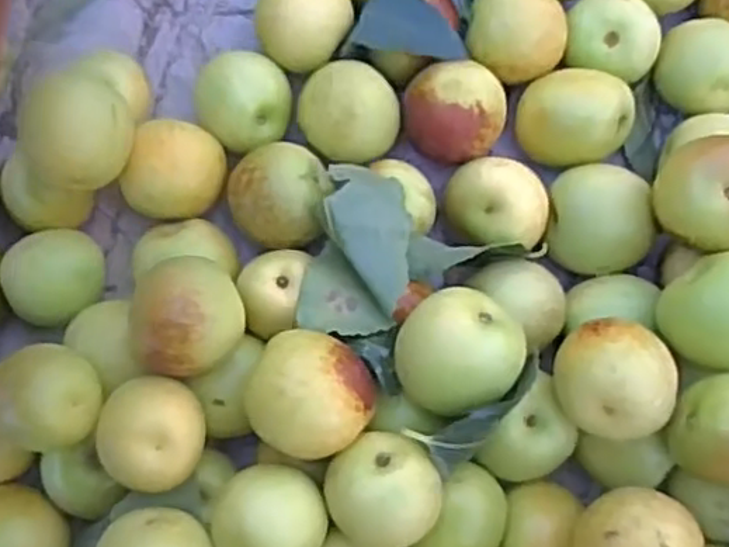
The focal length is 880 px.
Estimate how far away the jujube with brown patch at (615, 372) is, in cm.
27.5
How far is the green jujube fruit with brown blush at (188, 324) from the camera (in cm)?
28.4
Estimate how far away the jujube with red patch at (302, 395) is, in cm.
27.4
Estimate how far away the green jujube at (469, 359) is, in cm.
27.6
